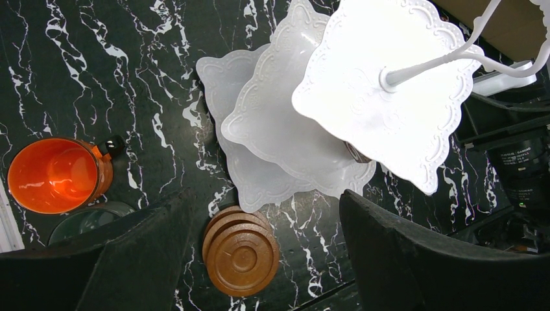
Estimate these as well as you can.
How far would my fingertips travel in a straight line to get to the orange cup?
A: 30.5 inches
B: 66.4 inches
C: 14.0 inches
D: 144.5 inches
C
